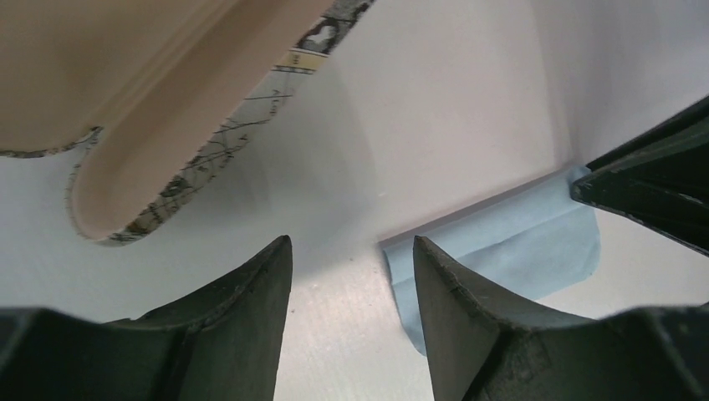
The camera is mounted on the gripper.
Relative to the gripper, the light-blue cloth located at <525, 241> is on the right.
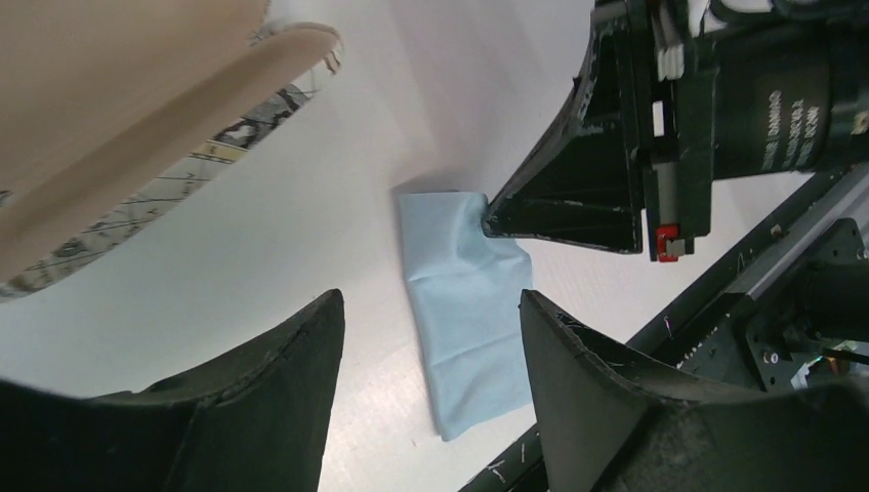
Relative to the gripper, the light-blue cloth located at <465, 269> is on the right.
